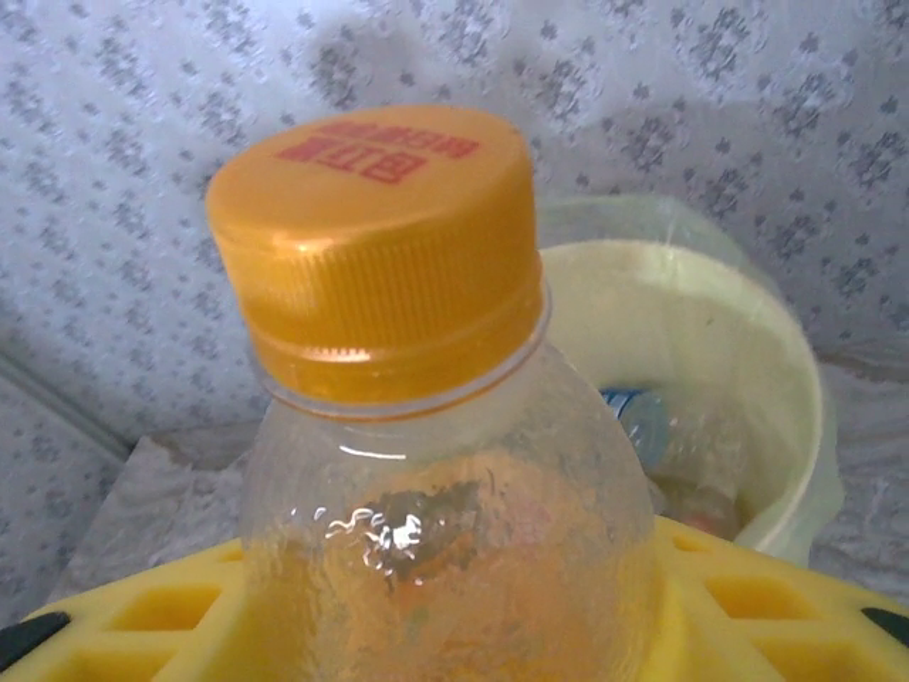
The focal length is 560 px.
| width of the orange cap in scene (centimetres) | 3.5 |
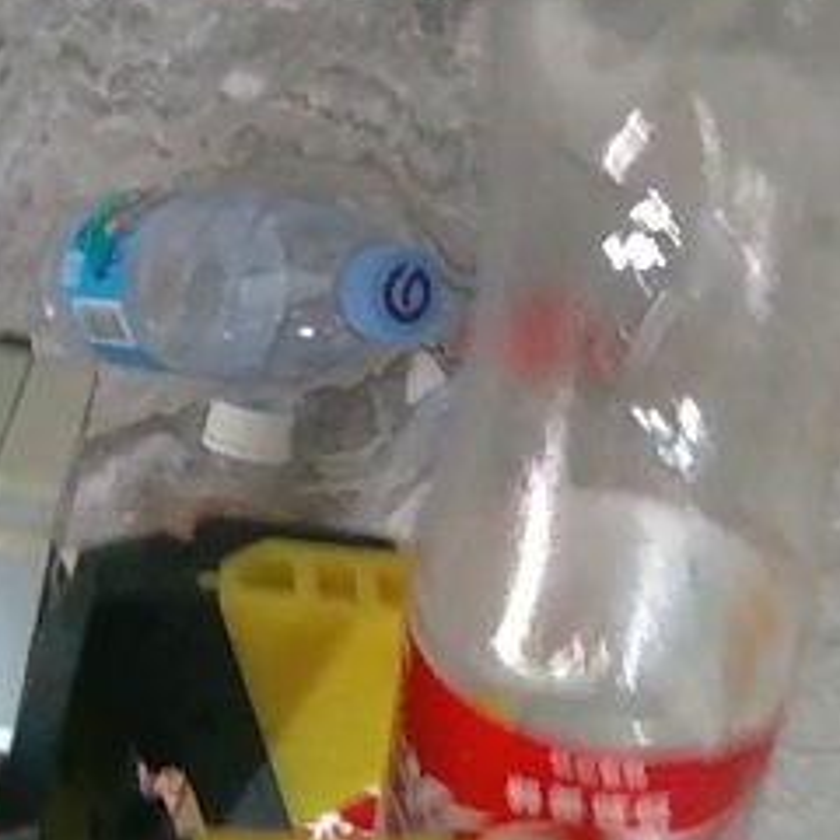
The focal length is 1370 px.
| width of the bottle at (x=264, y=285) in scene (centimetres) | 8.2 |
